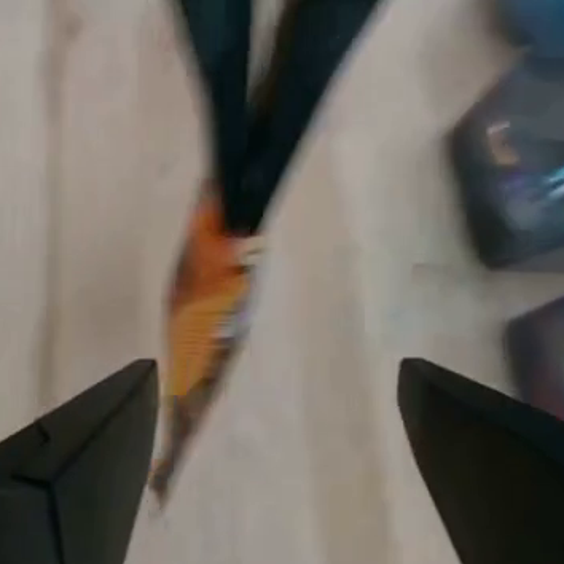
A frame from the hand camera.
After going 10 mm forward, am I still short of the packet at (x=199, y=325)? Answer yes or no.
Yes.
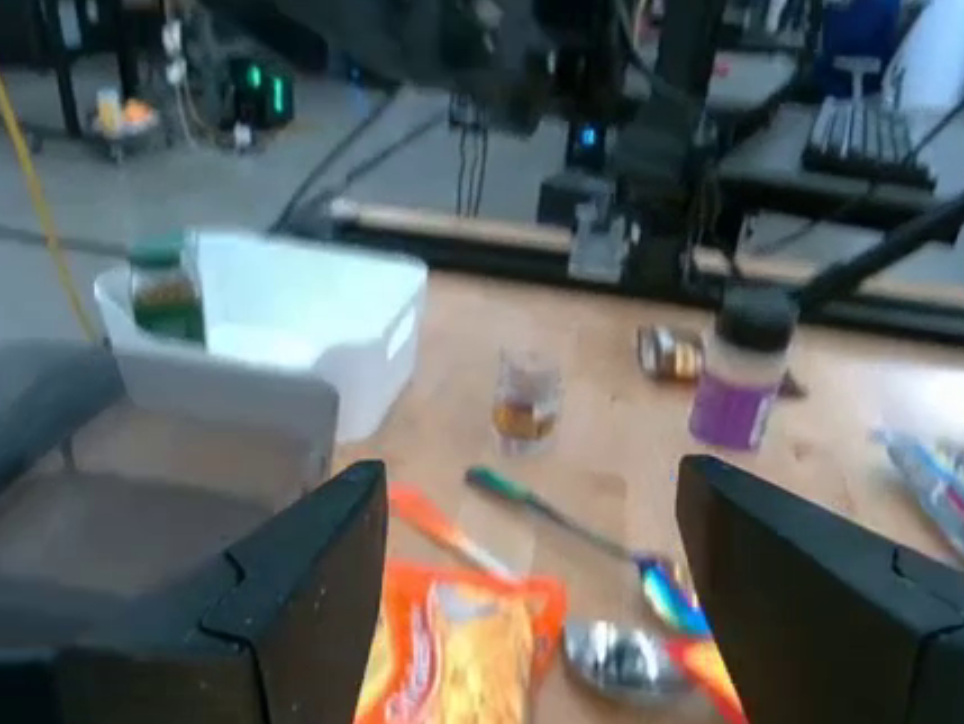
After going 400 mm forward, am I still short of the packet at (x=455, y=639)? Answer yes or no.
No.
